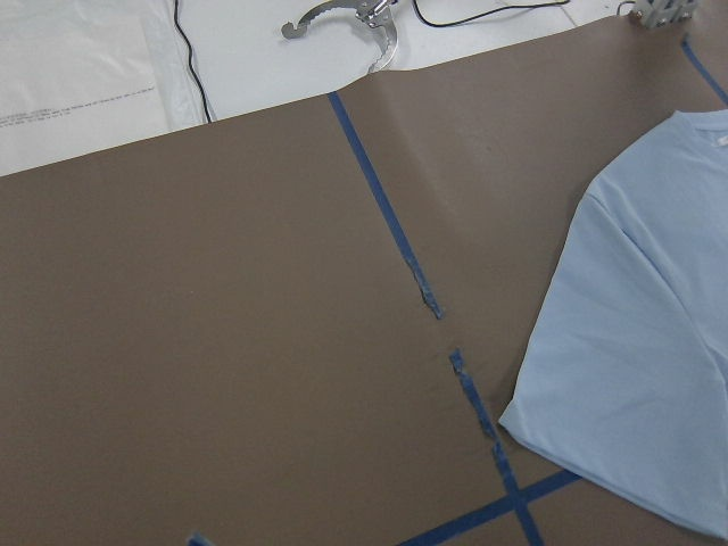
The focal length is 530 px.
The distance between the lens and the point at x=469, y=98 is 53.8 centimeters.
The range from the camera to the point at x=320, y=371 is 41.1 centimeters.
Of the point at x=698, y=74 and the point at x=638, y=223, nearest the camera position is the point at x=638, y=223.
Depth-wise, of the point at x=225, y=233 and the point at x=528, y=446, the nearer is the point at x=528, y=446.
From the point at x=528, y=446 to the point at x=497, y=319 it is 10.2 centimeters.
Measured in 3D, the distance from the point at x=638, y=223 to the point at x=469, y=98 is 20.3 centimeters.
